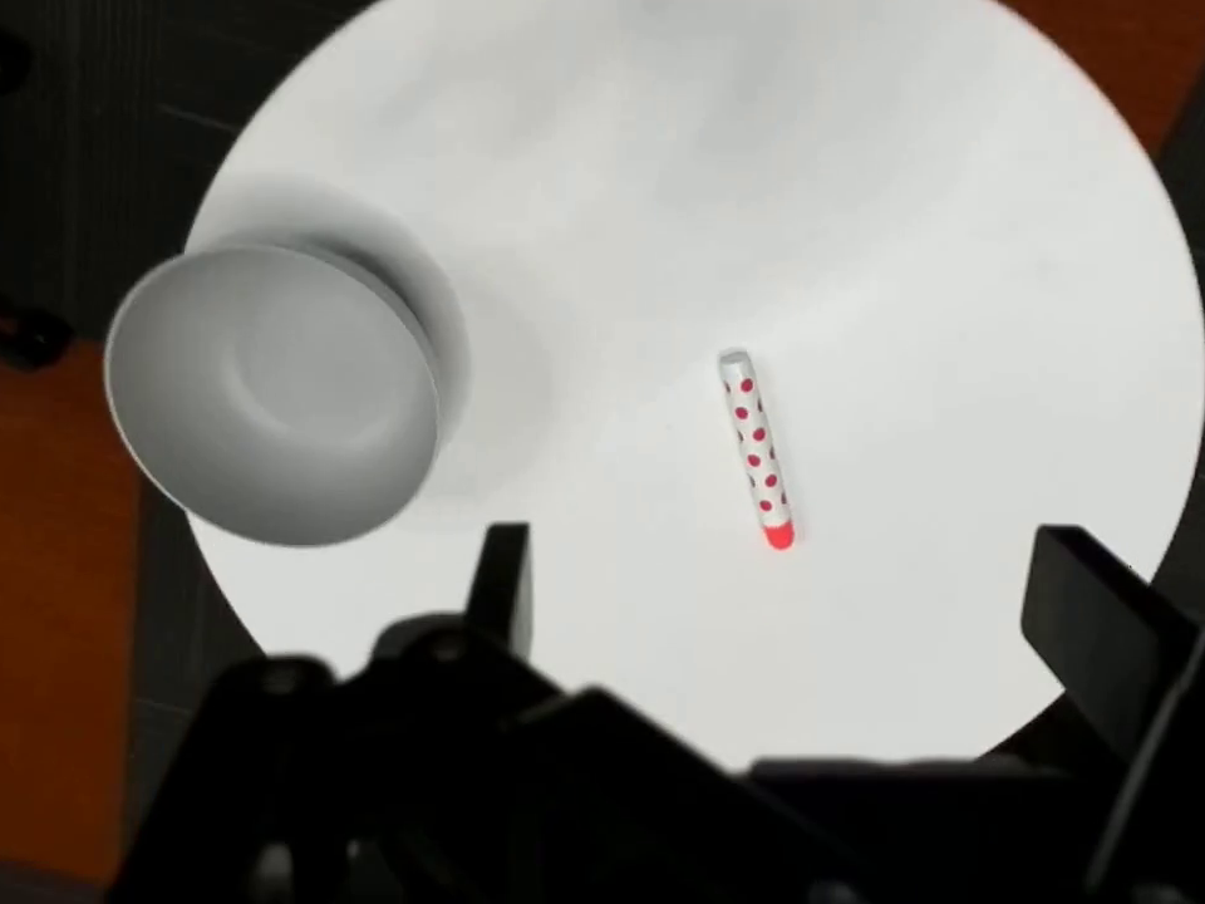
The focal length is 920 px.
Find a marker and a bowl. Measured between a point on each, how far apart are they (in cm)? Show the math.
Marker: pixel (755, 448), depth ≈ 53.3 cm
Bowl: pixel (278, 391), depth ≈ 53.8 cm
Offset across the image ≈ 28.0 cm
Depth offset = 53.8 − 53.3 = 0.5 cm
Total distance = √(offset across the image² + depth offset²) = √(28.0² + 0.5²) = 28.0 cm
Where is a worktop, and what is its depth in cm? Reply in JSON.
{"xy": [948, 289], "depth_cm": 49.3}
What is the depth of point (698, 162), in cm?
46.8
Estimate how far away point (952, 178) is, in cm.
46.4
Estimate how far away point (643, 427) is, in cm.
54.2
